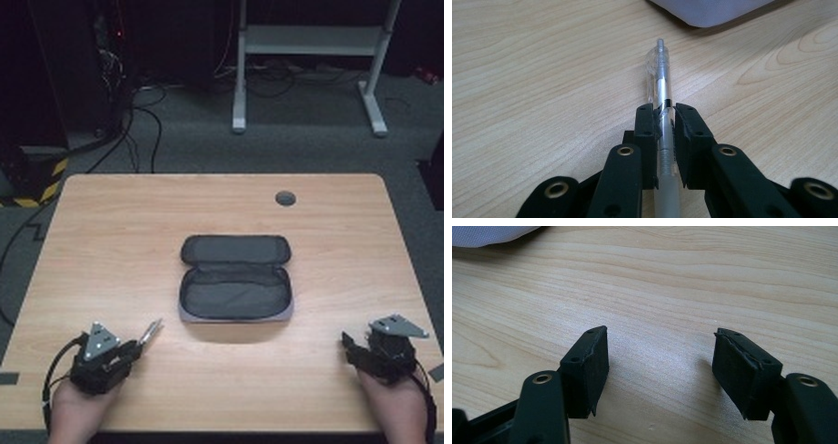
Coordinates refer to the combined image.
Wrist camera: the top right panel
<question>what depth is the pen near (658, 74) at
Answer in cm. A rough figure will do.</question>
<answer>12 centimeters</answer>
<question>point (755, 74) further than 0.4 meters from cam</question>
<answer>No</answer>
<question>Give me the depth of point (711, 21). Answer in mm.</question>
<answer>156 millimeters</answer>
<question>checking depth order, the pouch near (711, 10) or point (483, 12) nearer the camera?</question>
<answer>The pouch near (711, 10)</answer>
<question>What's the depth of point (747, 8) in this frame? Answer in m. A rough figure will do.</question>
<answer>0.16 meters</answer>
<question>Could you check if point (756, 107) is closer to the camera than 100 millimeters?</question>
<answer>No</answer>
